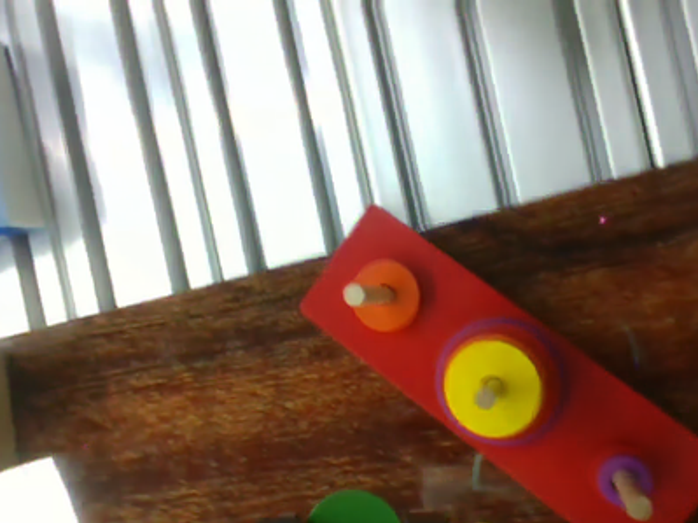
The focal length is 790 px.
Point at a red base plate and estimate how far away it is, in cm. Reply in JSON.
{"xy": [607, 425], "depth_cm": 31.8}
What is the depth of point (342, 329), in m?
0.343
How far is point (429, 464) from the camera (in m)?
0.347
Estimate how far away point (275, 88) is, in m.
0.363
